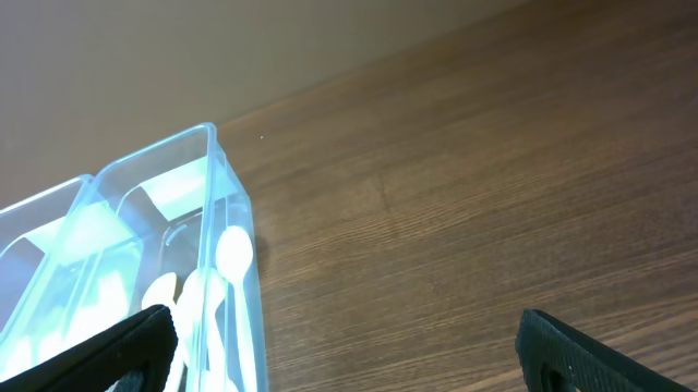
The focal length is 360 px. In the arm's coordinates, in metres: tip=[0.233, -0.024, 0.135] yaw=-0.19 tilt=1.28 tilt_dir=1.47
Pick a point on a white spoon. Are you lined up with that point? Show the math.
White spoon: pixel (233, 248)
Going straight down, the gripper lands: below the image
Error right in the image ~ -0.137 m
Error up in the image ~ 0.149 m
Image right, in the arm's axes = (cos(yaw), sin(yaw)) = (cos(-0.19), sin(-0.19)) = (0.982, -0.189)
Image up, in the arm's axes = (-sin(yaw), cos(yaw)) = (0.189, 0.982)
Move = error right * image right + error up * image up = -0.137 * (0.982, -0.189) + 0.149 * (0.189, 0.982) = (-0.106, 0.172) m
Target = tip + move = (0.233, -0.024) + (-0.106, 0.172) = (0.127, 0.148) m
Length of the move = sqrt((-0.106)**2 + 0.172**2) = 0.202 m
Lined up (within 0.02 m)? 0.202 >= 0.02, so no
